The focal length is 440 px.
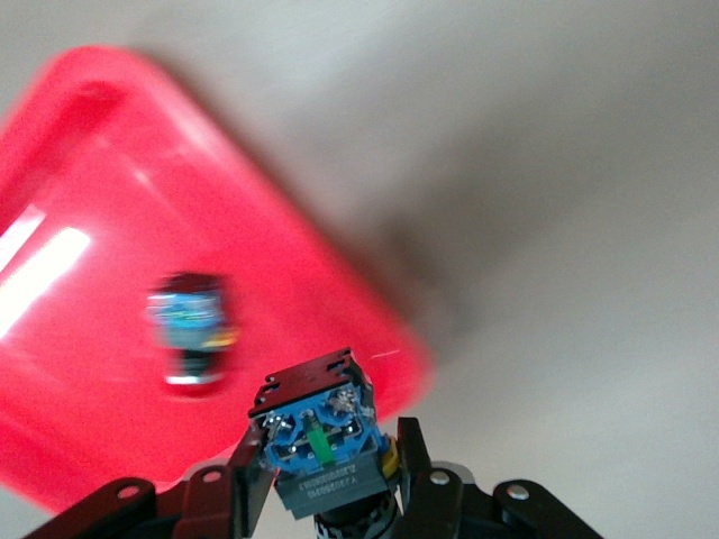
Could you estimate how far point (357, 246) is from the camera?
0.259 meters

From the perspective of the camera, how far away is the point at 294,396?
0.441 ft

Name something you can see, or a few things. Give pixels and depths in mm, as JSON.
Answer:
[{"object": "button", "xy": [319, 434], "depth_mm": 130}, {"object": "red tray", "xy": [101, 181], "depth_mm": 247}]

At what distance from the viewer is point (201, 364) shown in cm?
26.4

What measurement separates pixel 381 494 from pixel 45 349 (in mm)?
283

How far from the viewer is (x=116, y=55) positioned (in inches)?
7.57

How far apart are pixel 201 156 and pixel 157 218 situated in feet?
0.161

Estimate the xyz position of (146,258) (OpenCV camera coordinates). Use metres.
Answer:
(-0.134, -0.010, 0.269)

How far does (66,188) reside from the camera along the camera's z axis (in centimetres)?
25.0

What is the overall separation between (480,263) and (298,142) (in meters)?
0.127

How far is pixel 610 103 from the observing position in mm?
219

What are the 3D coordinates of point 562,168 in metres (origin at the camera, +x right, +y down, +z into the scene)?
(0.108, -0.057, 0.235)

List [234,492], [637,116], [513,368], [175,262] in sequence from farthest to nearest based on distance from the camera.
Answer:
1. [513,368]
2. [175,262]
3. [637,116]
4. [234,492]

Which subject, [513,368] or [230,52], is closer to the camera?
[230,52]

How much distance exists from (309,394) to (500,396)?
213 millimetres

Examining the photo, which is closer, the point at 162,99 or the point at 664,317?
the point at 162,99

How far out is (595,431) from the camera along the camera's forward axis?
1.043 ft

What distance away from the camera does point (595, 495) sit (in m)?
0.348
